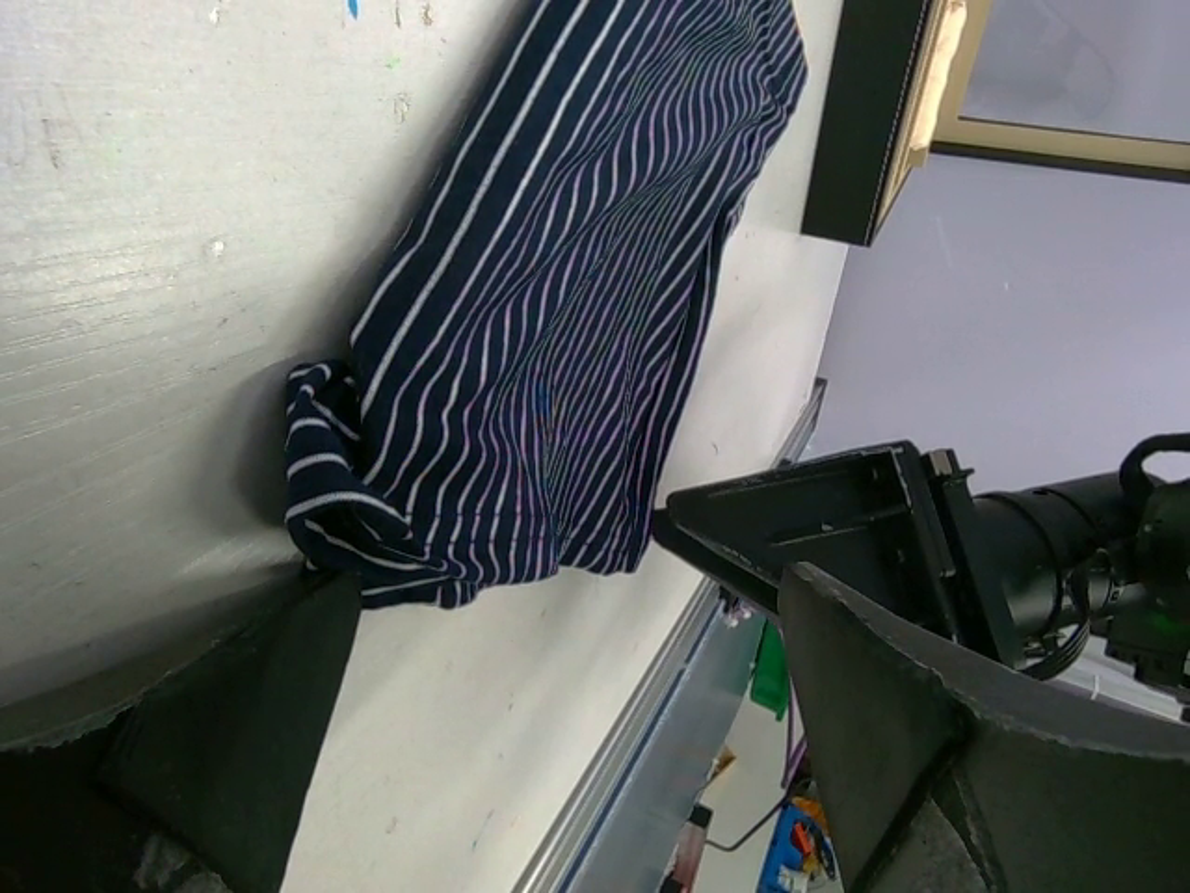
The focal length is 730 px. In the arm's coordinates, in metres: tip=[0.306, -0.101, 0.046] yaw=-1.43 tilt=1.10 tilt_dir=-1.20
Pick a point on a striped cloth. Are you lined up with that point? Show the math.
Striped cloth: at (486, 445)
Spot straight below the gripper: (483, 539)
Gap right in the picture: about 0.009 m
Gap up in the picture: about 0.017 m
Picture right, in the arm's axes = (cos(yaw), sin(yaw)) = (cos(-1.43), sin(-1.43)) = (0.140, -0.990)
Picture up, in the arm's axes = (-sin(yaw), cos(yaw)) = (0.990, 0.140)
Move = gap right * picture right + gap up * picture up = 0.009 * (0.140, -0.990) + 0.017 * (0.990, 0.140) = (0.018, -0.007) m
New position = tip + move = (0.306, -0.101) + (0.018, -0.007) = (0.324, -0.108) m
Length of the move = sqrt(0.018^2 + (-0.007)^2) = 0.019 m
Lined up (within 0.02 m)? 0.019 < 0.02, so yes
